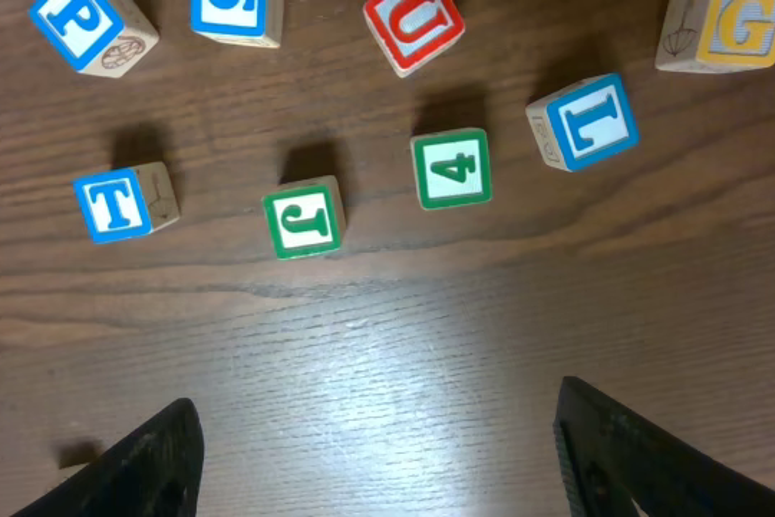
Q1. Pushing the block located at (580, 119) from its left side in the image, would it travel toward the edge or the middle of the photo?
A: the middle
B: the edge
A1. B: the edge

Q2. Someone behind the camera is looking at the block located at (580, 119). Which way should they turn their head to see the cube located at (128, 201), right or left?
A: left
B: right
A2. A: left

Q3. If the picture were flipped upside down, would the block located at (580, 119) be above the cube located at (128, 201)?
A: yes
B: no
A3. B: no

